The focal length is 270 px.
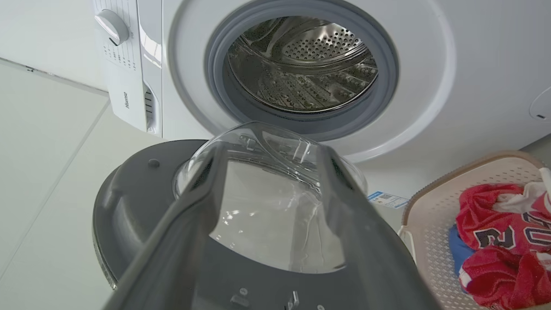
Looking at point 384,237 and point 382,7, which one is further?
point 382,7

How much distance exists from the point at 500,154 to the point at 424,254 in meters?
0.264

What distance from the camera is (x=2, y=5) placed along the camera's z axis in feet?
3.795

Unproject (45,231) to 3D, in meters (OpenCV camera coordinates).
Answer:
(-0.971, 0.326, 1.101)

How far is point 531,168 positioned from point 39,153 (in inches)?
69.54

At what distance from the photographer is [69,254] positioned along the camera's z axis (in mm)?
1072

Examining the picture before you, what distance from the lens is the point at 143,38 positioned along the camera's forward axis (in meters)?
0.438

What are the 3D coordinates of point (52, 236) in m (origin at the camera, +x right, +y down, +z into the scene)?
(-0.937, 0.345, 1.100)

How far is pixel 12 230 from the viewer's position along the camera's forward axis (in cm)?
106.7

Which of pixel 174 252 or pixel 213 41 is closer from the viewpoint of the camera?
pixel 174 252

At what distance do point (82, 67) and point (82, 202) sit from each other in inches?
30.82

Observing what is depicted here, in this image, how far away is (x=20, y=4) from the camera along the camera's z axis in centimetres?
114.0

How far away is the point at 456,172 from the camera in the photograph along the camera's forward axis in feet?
1.722

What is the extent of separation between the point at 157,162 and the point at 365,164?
45.5 cm

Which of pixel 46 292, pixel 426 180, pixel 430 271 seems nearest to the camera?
pixel 430 271

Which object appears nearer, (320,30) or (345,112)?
(345,112)

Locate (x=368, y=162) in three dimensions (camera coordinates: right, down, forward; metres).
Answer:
(0.215, 0.016, 0.634)

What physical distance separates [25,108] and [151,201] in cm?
159.6

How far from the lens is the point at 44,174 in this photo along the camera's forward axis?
1206mm

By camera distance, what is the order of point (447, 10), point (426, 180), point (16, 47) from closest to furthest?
point (447, 10) → point (426, 180) → point (16, 47)

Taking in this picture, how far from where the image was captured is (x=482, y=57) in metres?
0.374

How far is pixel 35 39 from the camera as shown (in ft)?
4.339

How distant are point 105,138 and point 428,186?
57.77 inches
